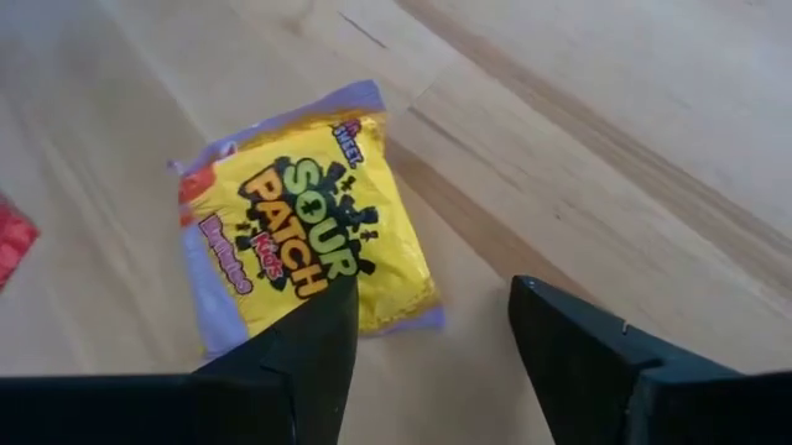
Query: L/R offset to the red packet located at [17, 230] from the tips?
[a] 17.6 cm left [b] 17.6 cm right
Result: [a] 17.6 cm left
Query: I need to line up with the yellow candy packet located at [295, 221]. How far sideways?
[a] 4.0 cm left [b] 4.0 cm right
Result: [a] 4.0 cm left
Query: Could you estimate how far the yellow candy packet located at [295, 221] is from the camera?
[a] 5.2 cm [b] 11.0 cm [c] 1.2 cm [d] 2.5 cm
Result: [b] 11.0 cm
